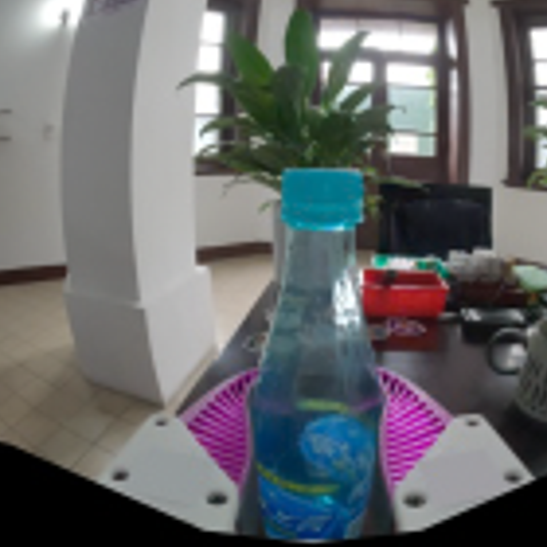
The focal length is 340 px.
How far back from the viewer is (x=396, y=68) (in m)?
3.047

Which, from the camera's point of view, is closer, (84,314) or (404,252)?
(404,252)

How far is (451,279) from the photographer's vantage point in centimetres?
57.8

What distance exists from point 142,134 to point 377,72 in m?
3.073

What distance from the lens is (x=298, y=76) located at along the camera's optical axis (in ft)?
1.408

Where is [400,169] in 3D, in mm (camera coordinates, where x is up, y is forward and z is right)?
(1104, 3378, 1359)

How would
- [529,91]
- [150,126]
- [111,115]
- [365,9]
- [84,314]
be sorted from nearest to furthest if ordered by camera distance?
[111,115] < [150,126] < [84,314] < [529,91] < [365,9]

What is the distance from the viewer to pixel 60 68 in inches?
85.58

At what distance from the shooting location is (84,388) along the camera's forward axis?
1.341 m

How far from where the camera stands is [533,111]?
2.395 meters

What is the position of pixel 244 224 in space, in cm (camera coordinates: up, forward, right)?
(53.1, 373.7, -33.0)

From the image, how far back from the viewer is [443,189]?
3.505 feet

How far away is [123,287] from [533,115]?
3769 millimetres

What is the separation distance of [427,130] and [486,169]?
2.584 ft

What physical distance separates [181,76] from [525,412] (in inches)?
59.79

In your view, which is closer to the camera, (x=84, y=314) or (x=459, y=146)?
(x=84, y=314)

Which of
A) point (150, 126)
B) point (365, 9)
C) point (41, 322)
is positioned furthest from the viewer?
point (365, 9)

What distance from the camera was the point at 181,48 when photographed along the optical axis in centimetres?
116.8

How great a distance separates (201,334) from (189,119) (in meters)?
1.032

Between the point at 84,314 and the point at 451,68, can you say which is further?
the point at 451,68

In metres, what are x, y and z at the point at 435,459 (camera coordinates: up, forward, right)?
(-0.052, 0.074, 0.041)

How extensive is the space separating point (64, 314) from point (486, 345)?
8.010 feet

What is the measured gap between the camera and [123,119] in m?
1.030
